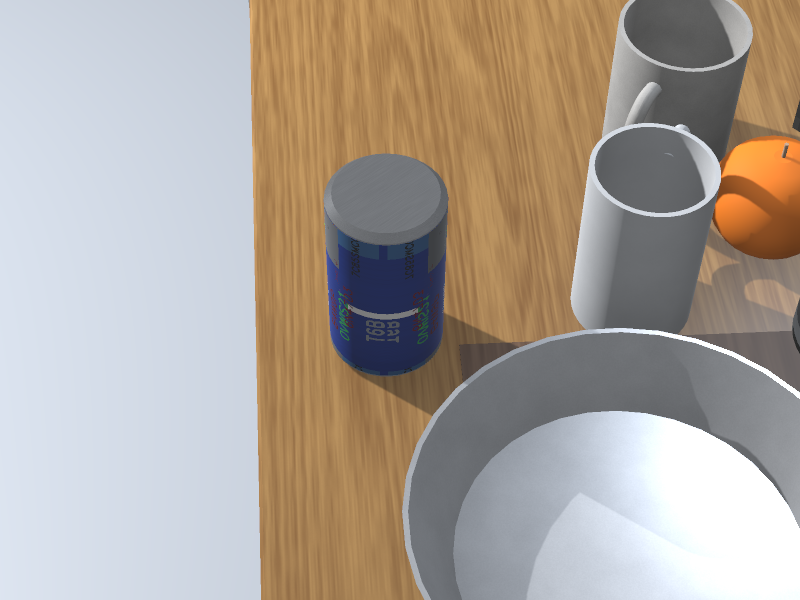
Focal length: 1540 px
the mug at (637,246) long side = 11.7 centimetres
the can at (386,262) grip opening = 6.4 centimetres
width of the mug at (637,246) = 6.9 centimetres
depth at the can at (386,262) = 80.8 centimetres
